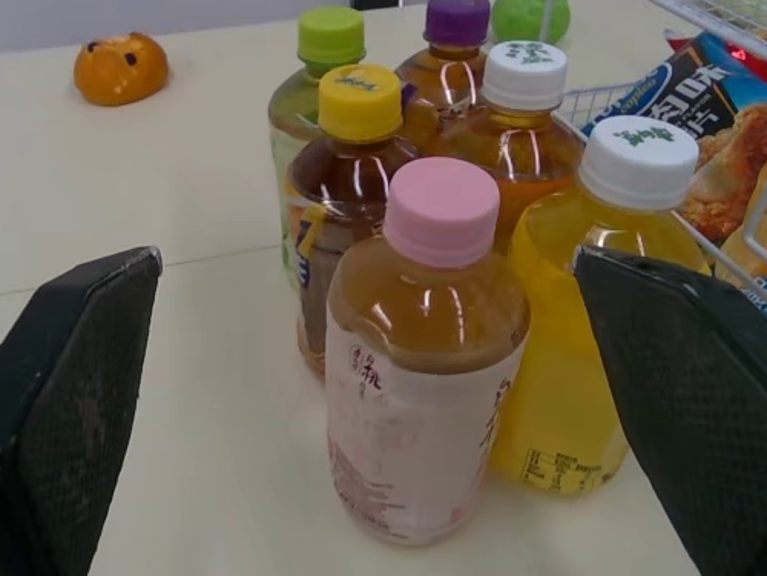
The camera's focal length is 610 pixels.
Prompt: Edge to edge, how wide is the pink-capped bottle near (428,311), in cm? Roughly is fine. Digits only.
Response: 6

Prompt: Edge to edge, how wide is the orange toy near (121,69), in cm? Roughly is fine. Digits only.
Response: 8

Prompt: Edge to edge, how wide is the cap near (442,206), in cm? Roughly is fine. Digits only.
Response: 3

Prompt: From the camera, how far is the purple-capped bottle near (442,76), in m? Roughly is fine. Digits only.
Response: 0.29

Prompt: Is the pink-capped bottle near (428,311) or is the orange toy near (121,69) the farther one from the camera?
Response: orange toy

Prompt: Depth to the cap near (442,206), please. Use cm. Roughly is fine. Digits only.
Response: 16

